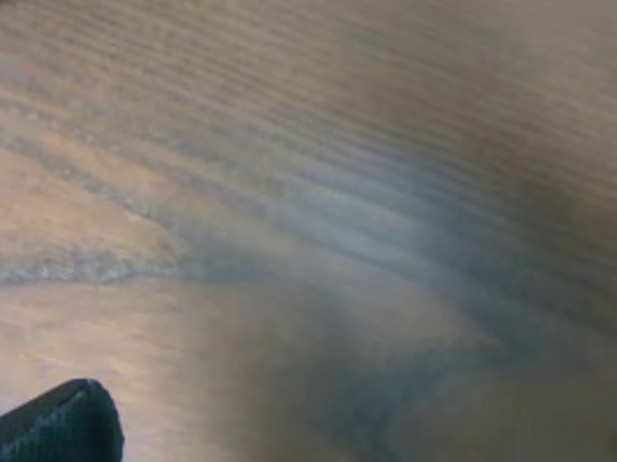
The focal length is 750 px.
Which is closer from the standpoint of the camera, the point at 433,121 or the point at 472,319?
the point at 472,319

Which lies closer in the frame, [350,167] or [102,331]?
[102,331]

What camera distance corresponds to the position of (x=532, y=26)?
28.2cm

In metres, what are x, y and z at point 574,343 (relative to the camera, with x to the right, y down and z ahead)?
(0.087, 0.038, 0.239)

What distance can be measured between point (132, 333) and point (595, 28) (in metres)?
0.206

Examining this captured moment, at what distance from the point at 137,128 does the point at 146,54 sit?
0.088 ft

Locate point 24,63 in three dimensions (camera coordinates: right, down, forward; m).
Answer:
(-0.085, -0.052, 0.249)

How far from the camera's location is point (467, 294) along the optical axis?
0.241 m

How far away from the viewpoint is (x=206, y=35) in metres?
0.261

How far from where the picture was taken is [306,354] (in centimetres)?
22.9

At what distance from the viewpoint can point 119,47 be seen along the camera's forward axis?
255 millimetres

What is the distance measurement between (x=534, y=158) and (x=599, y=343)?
2.72 inches

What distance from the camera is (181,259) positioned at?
0.234m

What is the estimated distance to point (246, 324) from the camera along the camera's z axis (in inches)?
9.04

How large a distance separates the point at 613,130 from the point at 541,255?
0.063 metres

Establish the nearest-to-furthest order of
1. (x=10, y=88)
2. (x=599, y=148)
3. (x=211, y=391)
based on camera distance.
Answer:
(x=211, y=391), (x=10, y=88), (x=599, y=148)

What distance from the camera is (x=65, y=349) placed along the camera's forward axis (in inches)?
8.75

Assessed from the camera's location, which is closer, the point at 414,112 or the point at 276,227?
the point at 276,227

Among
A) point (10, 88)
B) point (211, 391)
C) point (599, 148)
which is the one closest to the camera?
point (211, 391)

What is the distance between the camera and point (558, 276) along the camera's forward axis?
0.247 meters

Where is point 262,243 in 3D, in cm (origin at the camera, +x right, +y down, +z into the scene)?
(-1.3, 0.4, 23.9)

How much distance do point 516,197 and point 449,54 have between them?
0.060 m

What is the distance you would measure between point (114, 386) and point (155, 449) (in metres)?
0.020
